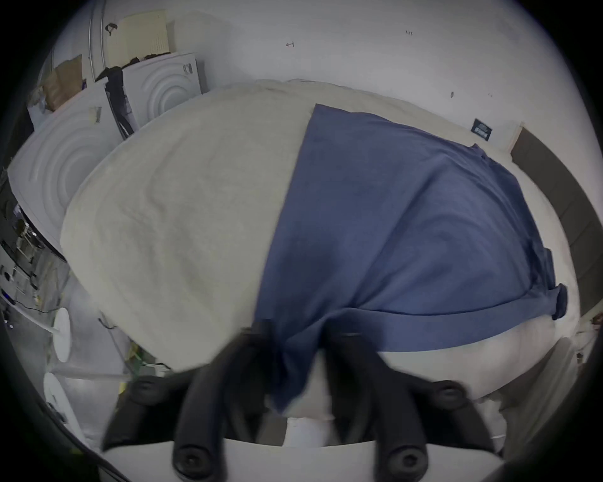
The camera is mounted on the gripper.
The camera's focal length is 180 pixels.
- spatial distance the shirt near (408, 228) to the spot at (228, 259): 7.4 in
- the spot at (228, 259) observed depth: 5.6 in
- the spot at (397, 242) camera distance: 6.7 in
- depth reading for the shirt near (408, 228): 7.1 in
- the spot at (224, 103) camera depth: 16.5 in
